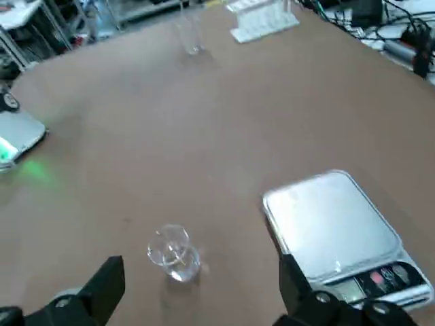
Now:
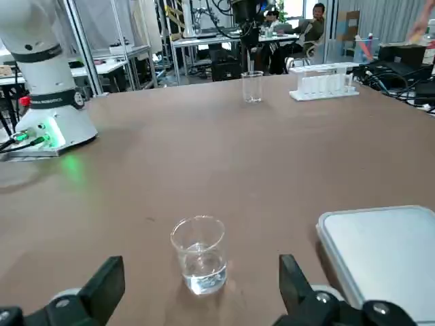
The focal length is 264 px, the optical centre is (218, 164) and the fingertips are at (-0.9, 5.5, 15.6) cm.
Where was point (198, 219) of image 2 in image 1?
[167, 228]
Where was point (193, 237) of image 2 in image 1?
[166, 242]
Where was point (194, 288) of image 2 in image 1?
[178, 278]
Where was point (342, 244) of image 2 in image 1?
[280, 220]
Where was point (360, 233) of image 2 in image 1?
[296, 207]
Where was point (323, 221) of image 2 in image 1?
[266, 201]
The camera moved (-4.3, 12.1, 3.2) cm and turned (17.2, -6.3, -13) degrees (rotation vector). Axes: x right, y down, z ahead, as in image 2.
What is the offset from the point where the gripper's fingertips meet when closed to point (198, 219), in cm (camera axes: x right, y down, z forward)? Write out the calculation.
Match in image 1: (167, 228)
Lens distortion: small
With the camera's turn undone = (167, 228) rotated by (-17.2, 6.3, 13) degrees = (168, 307)
Shift in y = 307 - 219 = 88 px
Pixels from centre = 307 - 164 = 143 px
Depth = (focal length * move down - pixels from centre * move ahead) / shift = (264 * 12.1 - 143 * 3.2) / 88 = (3194.4 - 457.6) / 88 = 2736.8 / 88 = 31.1 cm
Right of the camera = (x - centre x) * depth / focal length = (198 - 218) * 31.1 / 264 = -2.4 cm
Down from the camera = (y - centre y) * depth / focal length = (219 - 164) * 31.1 / 264 = 6.5 cm
From the fingertips = (right, down, depth) - fingertips = (-2.4, 6.5, 31.1) - (-0.9, 5.5, 15.6) = (-1.5, 1.0, 15.5) cm
If I closed now, would that point be between the fingertips? no
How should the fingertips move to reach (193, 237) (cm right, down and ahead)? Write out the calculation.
Match in image 1: (166, 242)
Lens distortion: small
With the camera's turn undone = (166, 242) rotated by (-17.2, 6.3, 13) degrees = (163, 323)
Shift in y = 323 - 237 = 86 px
Pixels from centre = 323 - 164 = 159 px
Depth = (focal length * move down - pixels from centre * move ahead) / shift = (264 * 12.1 - 159 * 3.2) / 86 = (3194.4 - 508.8) / 86 = 2685.6 / 86 = 31.2 cm
Right of the camera ~ -3.0 cm
Down from the camera ~ 8.8 cm
From the fingertips = (right, down, depth) - fingertips = (-3.0, 8.8, 31.2) - (-0.9, 5.5, 15.6) = (-2.1, 3.3, 15.6) cm
If I closed now, would that point be between the fingertips? no
